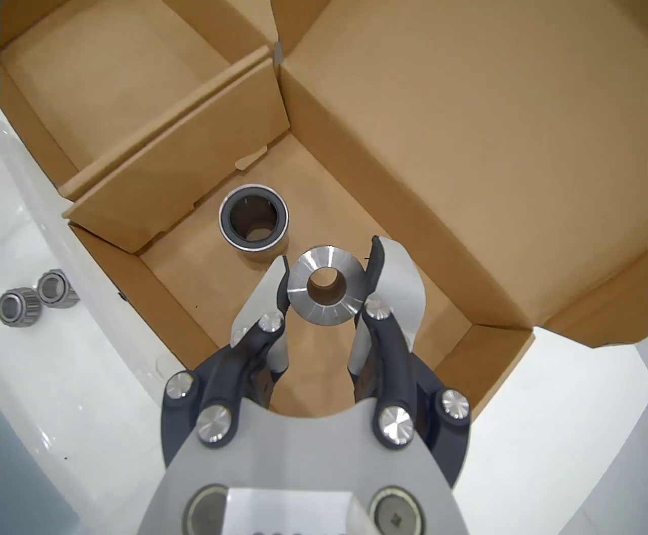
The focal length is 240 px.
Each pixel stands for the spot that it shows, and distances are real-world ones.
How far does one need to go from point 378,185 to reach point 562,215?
5.30 inches

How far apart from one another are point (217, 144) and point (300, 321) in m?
0.18

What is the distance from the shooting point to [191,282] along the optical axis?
0.767 feet

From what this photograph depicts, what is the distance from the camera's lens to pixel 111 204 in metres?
0.18

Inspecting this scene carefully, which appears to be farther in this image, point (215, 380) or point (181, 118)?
point (181, 118)

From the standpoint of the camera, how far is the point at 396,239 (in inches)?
9.81

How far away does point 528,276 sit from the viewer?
6.89 inches

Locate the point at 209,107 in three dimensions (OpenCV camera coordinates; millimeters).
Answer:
(-85, -120, 187)

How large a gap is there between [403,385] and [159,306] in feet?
0.67

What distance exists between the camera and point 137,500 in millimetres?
205

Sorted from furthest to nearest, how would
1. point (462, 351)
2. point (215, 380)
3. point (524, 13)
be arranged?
point (462, 351)
point (524, 13)
point (215, 380)

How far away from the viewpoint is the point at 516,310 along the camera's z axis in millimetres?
185

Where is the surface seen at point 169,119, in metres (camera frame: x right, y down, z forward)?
(-0.113, -0.106, 0.180)

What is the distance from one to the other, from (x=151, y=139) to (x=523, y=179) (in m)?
0.28

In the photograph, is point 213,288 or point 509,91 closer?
point 509,91

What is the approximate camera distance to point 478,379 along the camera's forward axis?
0.627ft

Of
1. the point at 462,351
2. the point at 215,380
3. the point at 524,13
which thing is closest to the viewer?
the point at 215,380

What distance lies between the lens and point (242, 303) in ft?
0.77

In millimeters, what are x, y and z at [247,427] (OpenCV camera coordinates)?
(-17, 41, 58)

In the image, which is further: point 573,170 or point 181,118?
point 181,118

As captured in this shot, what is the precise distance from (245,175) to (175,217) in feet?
0.26

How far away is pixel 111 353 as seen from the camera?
221 mm

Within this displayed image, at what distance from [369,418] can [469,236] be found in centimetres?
17.0
